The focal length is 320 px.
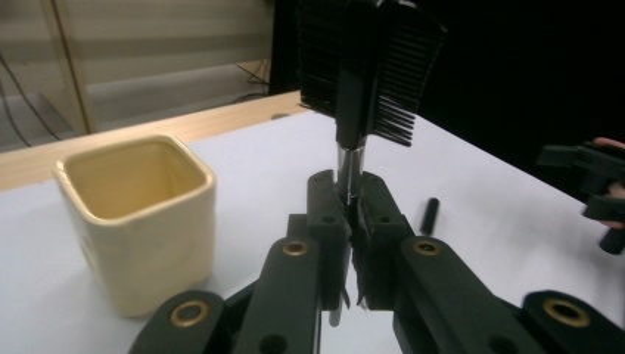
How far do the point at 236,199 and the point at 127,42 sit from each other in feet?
4.241

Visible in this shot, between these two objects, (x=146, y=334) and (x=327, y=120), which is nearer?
(x=146, y=334)

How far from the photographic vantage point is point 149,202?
10.68 inches

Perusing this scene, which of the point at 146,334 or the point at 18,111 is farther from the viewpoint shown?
the point at 18,111

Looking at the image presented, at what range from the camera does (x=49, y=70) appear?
1143mm

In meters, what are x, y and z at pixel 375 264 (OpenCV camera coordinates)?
(0.015, 0.021, 0.078)

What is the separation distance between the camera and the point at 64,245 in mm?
276

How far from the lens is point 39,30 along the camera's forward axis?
3.501 feet

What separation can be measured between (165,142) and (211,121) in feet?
0.915

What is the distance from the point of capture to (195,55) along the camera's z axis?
1.545 meters

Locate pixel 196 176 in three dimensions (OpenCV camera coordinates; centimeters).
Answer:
(-8.6, -0.1, 23.7)

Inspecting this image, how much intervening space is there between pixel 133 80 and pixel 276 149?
1294 mm

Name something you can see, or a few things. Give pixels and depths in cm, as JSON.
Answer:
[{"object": "black comb brush", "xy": [369, 67], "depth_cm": 7.0}, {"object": "cream square cup", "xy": [137, 214], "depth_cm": 18.4}]

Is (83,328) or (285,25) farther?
(285,25)

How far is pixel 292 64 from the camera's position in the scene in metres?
1.480

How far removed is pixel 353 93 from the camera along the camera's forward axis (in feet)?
0.240

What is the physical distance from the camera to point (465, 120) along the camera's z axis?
1039 millimetres

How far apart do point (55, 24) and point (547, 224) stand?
59.04 inches
